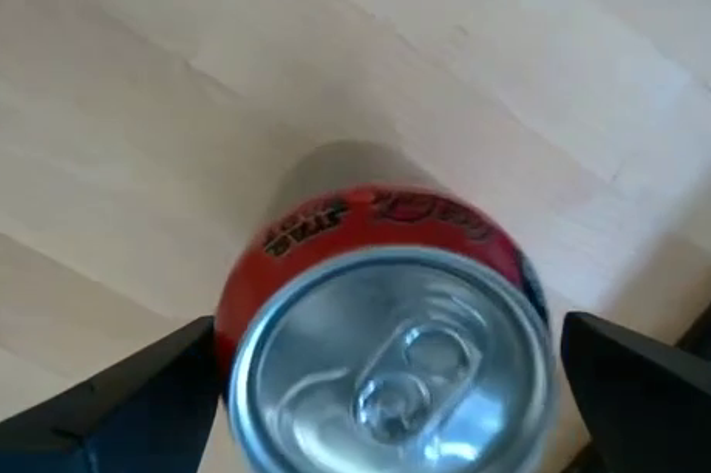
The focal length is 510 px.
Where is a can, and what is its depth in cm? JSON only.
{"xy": [385, 353], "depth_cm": 9.3}
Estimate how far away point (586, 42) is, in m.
0.180
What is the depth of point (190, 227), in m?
0.194
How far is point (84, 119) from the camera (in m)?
0.181
